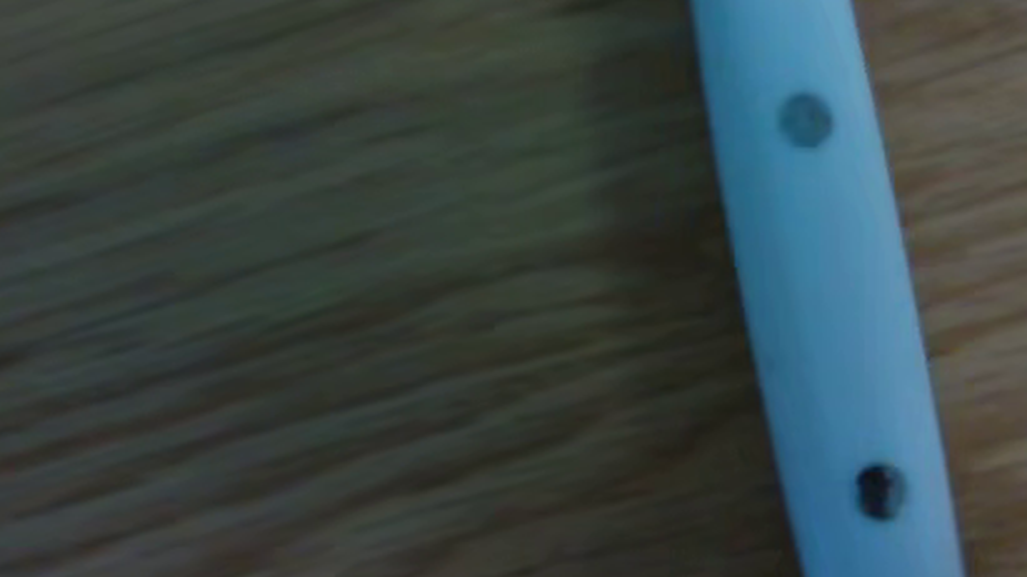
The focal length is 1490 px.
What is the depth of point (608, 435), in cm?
15.0
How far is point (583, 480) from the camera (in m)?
0.15
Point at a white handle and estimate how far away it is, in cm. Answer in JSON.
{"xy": [818, 340], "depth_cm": 13.8}
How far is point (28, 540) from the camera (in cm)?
14.7
